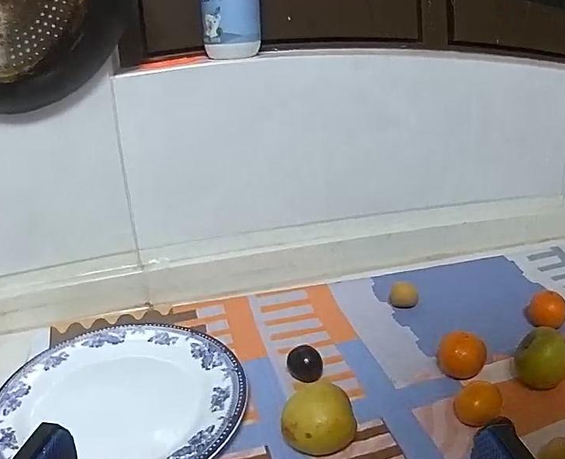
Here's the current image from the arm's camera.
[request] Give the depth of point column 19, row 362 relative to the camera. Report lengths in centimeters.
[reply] 42.0 centimeters
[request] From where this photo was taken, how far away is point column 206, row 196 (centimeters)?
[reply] 50.4 centimeters
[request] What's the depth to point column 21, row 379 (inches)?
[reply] 14.6 inches
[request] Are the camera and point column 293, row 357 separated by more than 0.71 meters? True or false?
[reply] false
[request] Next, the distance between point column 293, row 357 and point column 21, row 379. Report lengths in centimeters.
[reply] 24.6 centimeters
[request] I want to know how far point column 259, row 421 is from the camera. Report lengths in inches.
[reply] 13.2 inches
